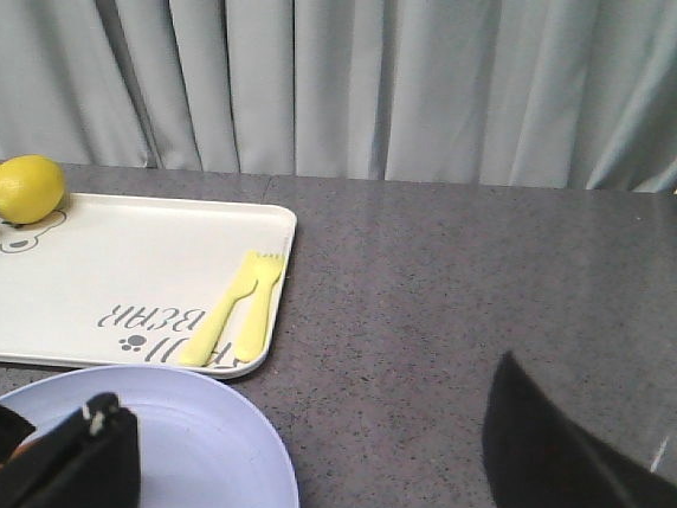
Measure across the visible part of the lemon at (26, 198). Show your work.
Actual size ≈ 6.7 cm
Endpoints: (26, 155), (26, 223)
Size in pixels = 223 − 155 = 68 px
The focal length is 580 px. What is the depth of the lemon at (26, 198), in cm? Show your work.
Depth = focal length × actual size / size in pixels = 580 × 6.7 / 68 = 57.1 cm
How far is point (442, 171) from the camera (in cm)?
70.8
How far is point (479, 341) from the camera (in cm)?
46.4
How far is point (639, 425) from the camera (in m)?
0.39
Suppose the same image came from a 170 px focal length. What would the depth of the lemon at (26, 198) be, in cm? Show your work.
Depth = focal length × actual size / size in pixels = 170 × 6.7 / 68 = 16.8 cm
